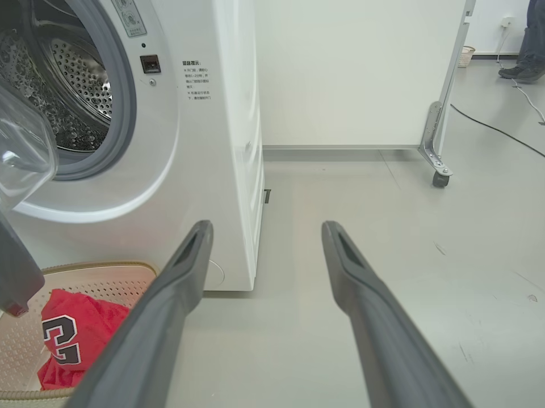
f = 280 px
10 inches: is the spot at pixel (179, 183) farther than that from the camera? (yes/no) Answer: Yes
Can you tell me which is farther away, the castor at (441, 181) or the washing machine at (210, 141)? Answer in a sentence. Answer: Between the castor at (441, 181) and the washing machine at (210, 141), the more distant from the lens is the castor.
How far away from the viewer does the clothes at (75, 334) sit? Answer in a sentence. Answer: Seen from the camera, the clothes at (75, 334) lies at a depth of 14.0 inches.
Check which of the basket at (91, 268) and the spot at pixel (265, 230) is farther from the camera. Answer in a sentence. Answer: Looking at the basket at (91, 268) and the spot at pixel (265, 230), the one further back is the spot at pixel (265, 230).
